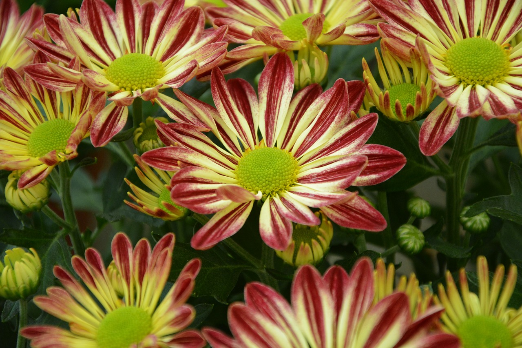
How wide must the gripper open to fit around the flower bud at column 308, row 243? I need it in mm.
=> 15 millimetres or so.
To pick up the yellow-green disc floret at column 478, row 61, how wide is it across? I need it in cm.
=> I'd estimate 1.6 centimetres.
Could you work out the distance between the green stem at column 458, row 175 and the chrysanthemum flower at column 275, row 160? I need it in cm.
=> About 5.2 centimetres apart.
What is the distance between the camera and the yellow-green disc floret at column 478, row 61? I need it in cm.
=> I'd estimate 20.8 centimetres.
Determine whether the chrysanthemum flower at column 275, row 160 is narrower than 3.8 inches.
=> yes
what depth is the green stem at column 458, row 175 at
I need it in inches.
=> Somewhere near 8.7 inches.
